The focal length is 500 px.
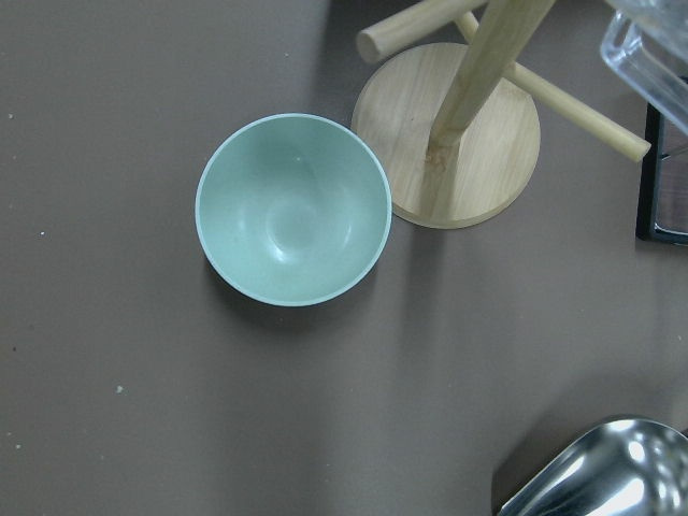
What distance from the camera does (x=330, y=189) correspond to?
0.380 meters

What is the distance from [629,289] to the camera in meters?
0.389

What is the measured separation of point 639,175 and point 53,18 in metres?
0.498

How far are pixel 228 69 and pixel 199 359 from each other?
23.5cm

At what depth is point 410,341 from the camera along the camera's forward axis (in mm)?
385

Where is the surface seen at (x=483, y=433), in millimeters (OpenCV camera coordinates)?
(105, 135, 378)

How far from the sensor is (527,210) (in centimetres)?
39.6

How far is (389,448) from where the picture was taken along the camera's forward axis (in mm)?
377

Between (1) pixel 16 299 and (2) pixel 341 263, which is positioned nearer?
(2) pixel 341 263

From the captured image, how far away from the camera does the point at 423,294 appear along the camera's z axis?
1.275ft

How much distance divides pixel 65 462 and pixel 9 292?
139 millimetres

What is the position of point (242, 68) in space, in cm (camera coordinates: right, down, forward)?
(-8.5, -15.5, 40.8)

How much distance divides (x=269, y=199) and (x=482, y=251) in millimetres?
171

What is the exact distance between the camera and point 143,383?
38.3 cm

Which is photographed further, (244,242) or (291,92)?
(291,92)

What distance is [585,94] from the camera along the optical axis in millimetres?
405

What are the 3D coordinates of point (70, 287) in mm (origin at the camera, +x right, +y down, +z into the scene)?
(-216, 24, 390)

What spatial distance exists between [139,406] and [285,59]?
29.9cm

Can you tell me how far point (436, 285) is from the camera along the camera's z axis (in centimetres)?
38.9

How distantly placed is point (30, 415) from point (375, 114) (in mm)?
355
